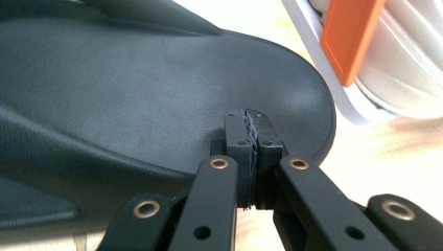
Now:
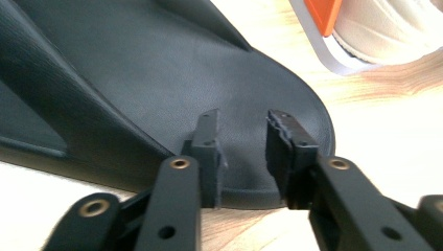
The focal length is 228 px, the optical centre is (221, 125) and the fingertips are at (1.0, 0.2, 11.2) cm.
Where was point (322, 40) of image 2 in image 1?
[342, 90]
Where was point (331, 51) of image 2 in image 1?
[353, 103]
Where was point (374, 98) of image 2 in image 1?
[404, 150]
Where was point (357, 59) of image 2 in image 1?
[386, 111]
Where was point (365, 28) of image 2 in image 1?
[394, 80]
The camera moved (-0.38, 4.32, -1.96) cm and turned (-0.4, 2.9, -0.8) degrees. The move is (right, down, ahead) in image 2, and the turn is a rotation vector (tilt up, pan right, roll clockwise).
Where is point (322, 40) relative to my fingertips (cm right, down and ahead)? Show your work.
Same point in image 1: (342, 90)
Lens distortion: small
With the camera's turn undone = (342, 90) rotated by (0.4, -2.9, 0.8) degrees = (328, 91)
Disparity in y = 91 − 40 = 51 px
Pixels from centre = 91 − 125 = -34 px
Depth = (focal length × move down − pixels from centre × move ahead) ÷ disparity = (228 × 4.32 − (-34) × (-1.96)) ÷ 51 = (984.96 − 66.64) ÷ 51 = 918.32 ÷ 51 = 18.0 cm
Right of the camera = (x − centre x) × depth ÷ focal length = (322 − 221) × 18.0 ÷ 228 = 8.0 cm
Down from the camera = (y − centre y) × depth ÷ focal length = (40 − 125) × 18.0 ÷ 228 = -6.7 cm
Offset = (right, down, depth) − fingertips = (8.0, -6.7, 18.0) − (1.0, 0.2, 11.2) = (7.0, -6.9, 6.8) cm
If I closed now, would that point be between the fingertips? no
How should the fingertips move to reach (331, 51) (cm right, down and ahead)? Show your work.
Same point in image 1: (353, 103)
Lens distortion: small
With the camera's turn undone = (353, 103) rotated by (0.4, -2.9, 0.8) degrees = (338, 104)
Disparity in y = 104 − 51 = 53 px
Pixels from centre = 104 − 125 = -21 px
Depth = (focal length × move down − pixels from centre × move ahead) ÷ disparity = (228 × 4.32 − (-21) × (-1.96)) ÷ 53 = (984.96 − 41.16) ÷ 53 = 943.8 ÷ 53 = 17.8 cm
Right of the camera = (x − centre x) × depth ÷ focal length = (331 − 221) × 17.8 ÷ 228 = 8.6 cm
Down from the camera = (y − centre y) × depth ÷ focal length = (51 − 125) × 17.8 ÷ 228 = -5.8 cm
Offset = (right, down, depth) − fingertips = (8.6, -5.8, 17.8) − (1.0, 0.2, 11.2) = (7.6, -6.0, 6.6) cm
If I closed now, would that point be between the fingertips? no
